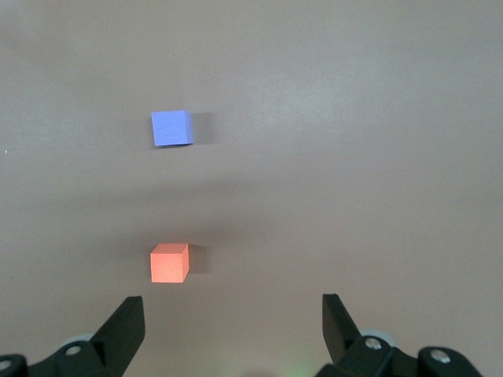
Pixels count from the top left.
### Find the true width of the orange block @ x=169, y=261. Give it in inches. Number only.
3.1

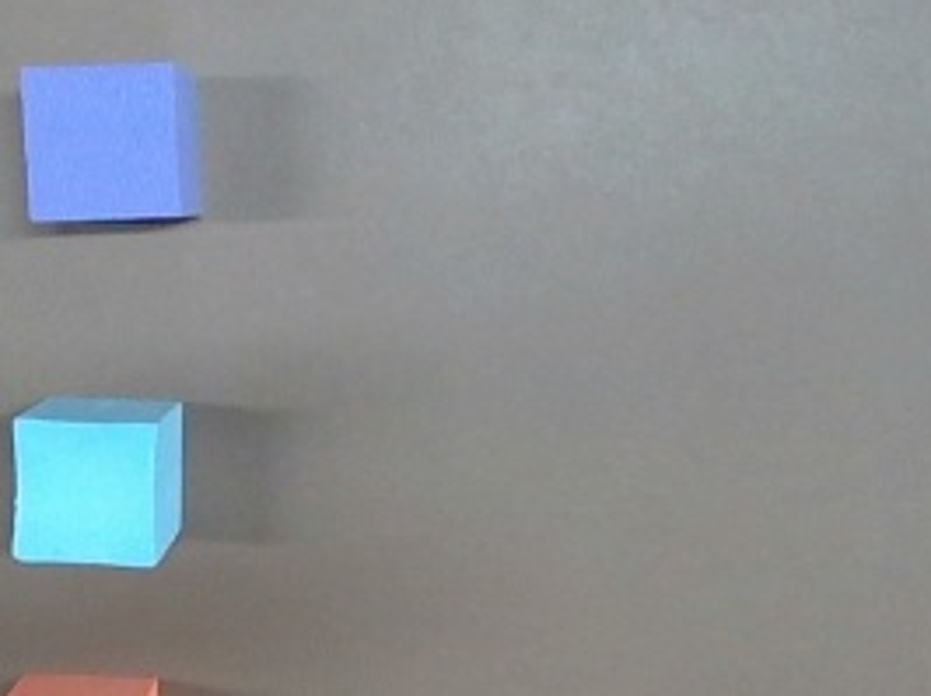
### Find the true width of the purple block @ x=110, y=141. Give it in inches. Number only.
2.6

